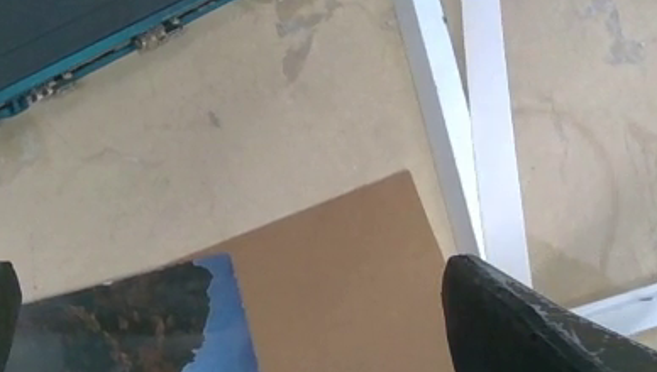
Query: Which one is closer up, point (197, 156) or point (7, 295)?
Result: point (7, 295)
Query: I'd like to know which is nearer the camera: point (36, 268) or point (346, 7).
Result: point (36, 268)
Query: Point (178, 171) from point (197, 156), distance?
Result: about 1.4 cm
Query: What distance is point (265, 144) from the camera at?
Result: about 43.3 cm
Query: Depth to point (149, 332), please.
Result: about 39.5 cm
